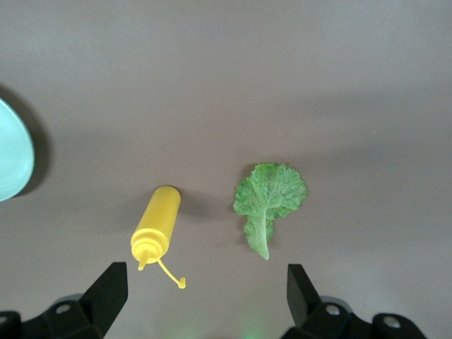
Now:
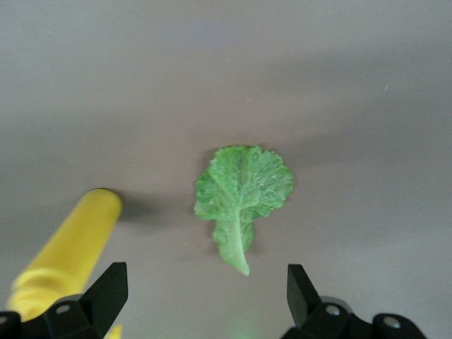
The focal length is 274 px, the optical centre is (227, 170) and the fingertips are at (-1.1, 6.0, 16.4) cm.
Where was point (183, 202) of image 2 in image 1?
[225, 201]
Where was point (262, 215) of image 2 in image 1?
[281, 215]
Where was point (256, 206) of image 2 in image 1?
[277, 208]
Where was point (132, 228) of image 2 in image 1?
[184, 218]
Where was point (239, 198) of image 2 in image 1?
[267, 200]
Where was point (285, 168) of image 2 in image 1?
[301, 181]
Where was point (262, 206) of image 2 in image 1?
[282, 208]
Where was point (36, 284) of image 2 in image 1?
[147, 237]
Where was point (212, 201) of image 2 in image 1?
[246, 202]
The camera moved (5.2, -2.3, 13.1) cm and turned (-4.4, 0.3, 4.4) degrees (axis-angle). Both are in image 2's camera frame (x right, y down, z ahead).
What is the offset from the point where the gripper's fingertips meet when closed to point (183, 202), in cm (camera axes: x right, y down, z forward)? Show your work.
Match in image 1: (225, 201)
Lens distortion: small
Without the rotation = (225, 201) rotated by (4.4, -0.3, -4.4) degrees = (225, 180)
Parallax in x = 225 - 183 = 42 px
Pixels from centre = 225 - 227 = -2 px
Depth = (focal length * move right - pixels from centre * move ahead) / parallax = (274 * 5.2 - (-2) * 13.1) / 42 = (1424.8 - (-26.2)) / 42 = 1451 / 42 = 34.5 cm
Right of the camera = (x - centre x) * depth / focal length = (183 - 227) * 34.5 / 274 = -5.5 cm
Down from the camera = (y - centre y) * depth / focal length = (202 - 170) * 34.5 / 274 = 4.0 cm
Offset = (right, down, depth) - fingertips = (-5.5, 4.0, 34.5) - (-1.1, 6.0, 16.4) = (-4.4, -2.0, 18.1) cm
If I closed now, would that point be between the fingertips? no
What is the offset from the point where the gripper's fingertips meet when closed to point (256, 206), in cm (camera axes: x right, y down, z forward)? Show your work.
Match in image 1: (277, 208)
Lens distortion: small
Without the rotation = (277, 208) rotated by (4.4, -0.3, -4.4) degrees = (277, 183)
Parallax in y = 183 - 206 = -23 px
Pixels from centre = 183 - 170 = 13 px
Depth = (focal length * move down - pixels from centre * move ahead) / parallax = (274 * (-2.3) - 13 * 13.1) / (-23) = (-630.2 - 170.3) / (-23) = -800.5 / (-23) = 34.8 cm
Right of the camera = (x - centre x) * depth / focal length = (256 - 227) * 34.8 / 274 = 3.7 cm
Down from the camera = (y - centre y) * depth / focal length = (206 - 170) * 34.8 / 274 = 4.6 cm
Offset = (right, down, depth) - fingertips = (3.7, 4.6, 34.8) - (-1.1, 6.0, 16.4) = (4.8, -1.4, 18.4) cm
If I closed now, would that point be between the fingertips? no
